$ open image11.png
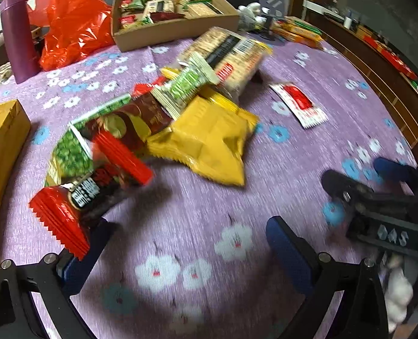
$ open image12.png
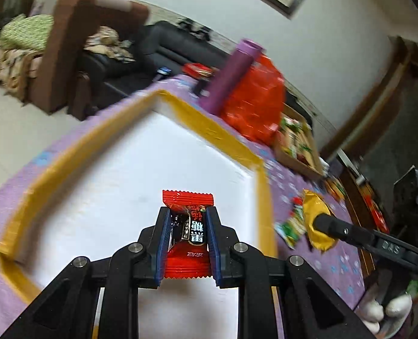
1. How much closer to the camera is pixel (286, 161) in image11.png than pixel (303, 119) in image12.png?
528 mm
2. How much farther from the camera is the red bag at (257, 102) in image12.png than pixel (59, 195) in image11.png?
385 mm
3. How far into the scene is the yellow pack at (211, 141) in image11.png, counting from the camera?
107 mm
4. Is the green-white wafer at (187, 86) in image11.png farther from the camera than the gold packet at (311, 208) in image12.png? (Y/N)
N
